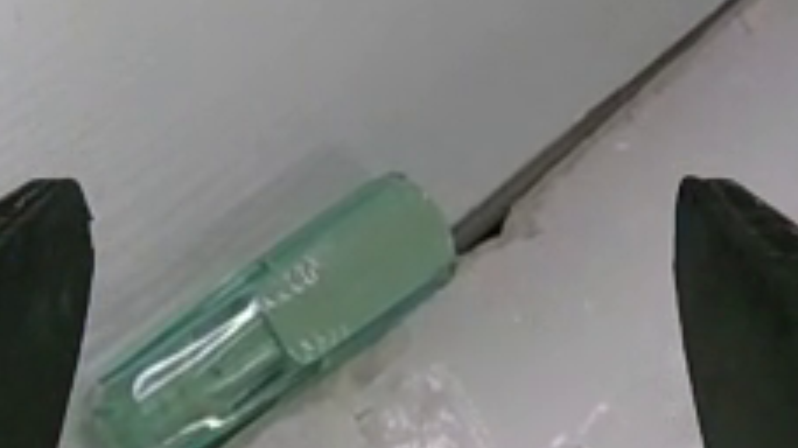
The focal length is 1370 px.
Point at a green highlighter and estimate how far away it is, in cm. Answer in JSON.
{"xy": [271, 316], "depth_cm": 26.2}
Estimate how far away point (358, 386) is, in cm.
27.8
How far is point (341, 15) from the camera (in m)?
0.307
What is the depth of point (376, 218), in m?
0.282
